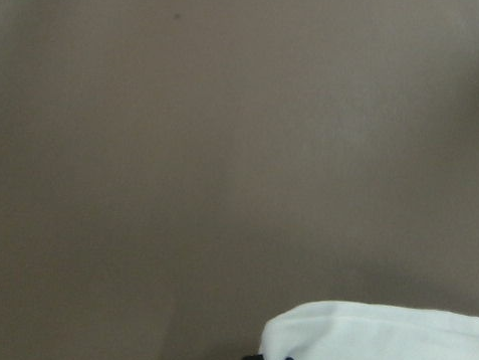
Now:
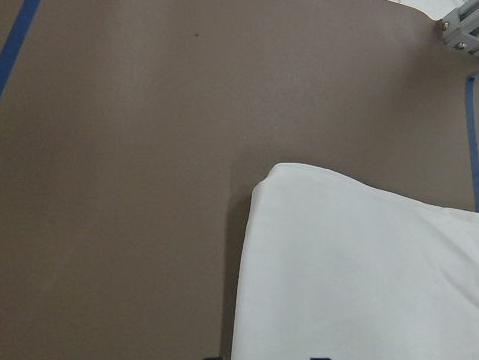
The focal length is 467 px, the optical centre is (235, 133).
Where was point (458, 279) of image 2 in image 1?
out of view
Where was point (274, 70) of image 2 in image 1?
[285, 66]
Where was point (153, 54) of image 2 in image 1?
[109, 40]
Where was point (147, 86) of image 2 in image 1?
[94, 83]
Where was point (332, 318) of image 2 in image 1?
out of view
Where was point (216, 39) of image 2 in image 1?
[204, 23]
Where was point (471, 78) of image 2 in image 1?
out of view
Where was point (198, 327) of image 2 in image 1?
out of view
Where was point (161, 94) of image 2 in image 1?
[113, 93]
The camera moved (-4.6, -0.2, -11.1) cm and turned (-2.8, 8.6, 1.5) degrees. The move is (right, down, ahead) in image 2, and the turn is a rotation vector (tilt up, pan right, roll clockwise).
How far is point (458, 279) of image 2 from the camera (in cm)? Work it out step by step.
In image 1: out of view, so can't triangulate
Depth ≈ 37.1 cm
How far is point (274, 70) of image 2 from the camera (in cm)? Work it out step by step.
In image 1: (285, 66)
Lens distortion: small
With the camera's turn undone = (285, 66) rotated by (2.8, -8.6, -1.5) degrees = (213, 42)
Parallax in x = 213 − 274 = -61 px
Pixels from centre = 213 − 235 = -22 px
Depth = (focal length × move right − pixels from centre × move ahead) / parallax = (467 × (-4.6) − (-22) × (-11.1)) / (-61) = (-2148.2 − 244.2) / (-61) = -2392.4 / (-61) = 39.2 cm
